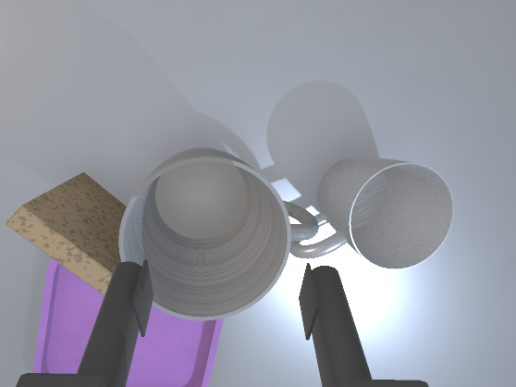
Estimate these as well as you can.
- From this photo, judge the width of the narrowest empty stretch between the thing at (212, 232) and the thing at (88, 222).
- 0.006 m.
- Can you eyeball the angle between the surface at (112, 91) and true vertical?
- 90 deg.
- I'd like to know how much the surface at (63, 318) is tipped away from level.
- 0 deg.
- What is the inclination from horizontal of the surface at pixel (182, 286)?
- 89 deg.
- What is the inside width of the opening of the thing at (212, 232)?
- 0.086 m.
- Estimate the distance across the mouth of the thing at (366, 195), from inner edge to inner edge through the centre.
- 0.074 m.
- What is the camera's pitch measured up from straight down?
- 18 deg.
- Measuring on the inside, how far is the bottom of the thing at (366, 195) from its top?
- 0.067 m.
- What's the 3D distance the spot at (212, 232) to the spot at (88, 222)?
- 0.107 m.
